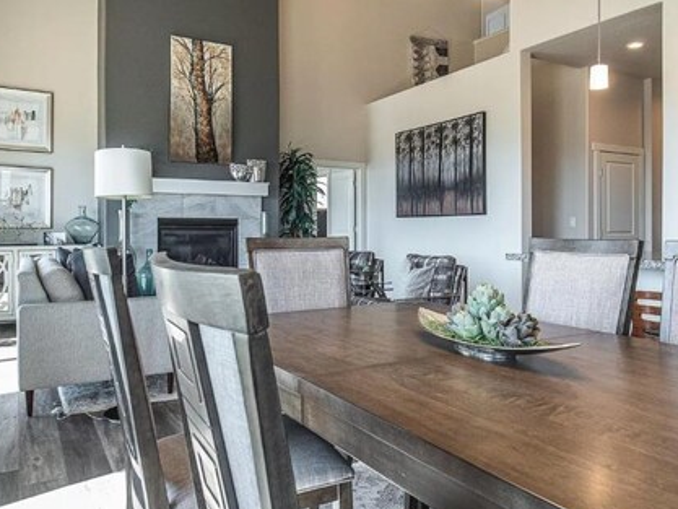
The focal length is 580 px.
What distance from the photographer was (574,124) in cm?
622

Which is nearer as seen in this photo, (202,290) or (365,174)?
(202,290)

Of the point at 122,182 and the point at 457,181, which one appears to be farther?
the point at 457,181

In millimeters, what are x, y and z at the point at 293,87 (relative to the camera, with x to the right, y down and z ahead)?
(-596, -2233, 7732)

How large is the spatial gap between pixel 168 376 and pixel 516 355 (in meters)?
3.01

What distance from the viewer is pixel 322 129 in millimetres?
7952

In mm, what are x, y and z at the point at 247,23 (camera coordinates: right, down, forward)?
(-1049, -2684, 6747)

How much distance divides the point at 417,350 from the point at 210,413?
88cm

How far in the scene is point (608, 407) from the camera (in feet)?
3.33

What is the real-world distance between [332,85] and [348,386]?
7.27 meters

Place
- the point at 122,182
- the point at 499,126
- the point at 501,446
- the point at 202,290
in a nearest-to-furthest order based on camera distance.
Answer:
the point at 202,290 → the point at 501,446 → the point at 122,182 → the point at 499,126

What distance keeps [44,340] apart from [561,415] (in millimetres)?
3121

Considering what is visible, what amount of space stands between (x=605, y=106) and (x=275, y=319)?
553cm

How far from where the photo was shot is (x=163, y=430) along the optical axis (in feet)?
10.2

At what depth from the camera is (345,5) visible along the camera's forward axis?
7964 mm

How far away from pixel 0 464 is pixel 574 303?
258cm

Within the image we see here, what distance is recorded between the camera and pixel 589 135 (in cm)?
609

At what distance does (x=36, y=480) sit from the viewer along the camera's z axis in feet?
8.45

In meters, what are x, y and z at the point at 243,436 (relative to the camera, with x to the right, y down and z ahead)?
(-0.10, 0.20, 0.65)

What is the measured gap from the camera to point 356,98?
26.8ft

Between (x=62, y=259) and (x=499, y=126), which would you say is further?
(x=499, y=126)

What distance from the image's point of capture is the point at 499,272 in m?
6.01

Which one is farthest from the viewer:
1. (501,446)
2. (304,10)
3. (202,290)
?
(304,10)
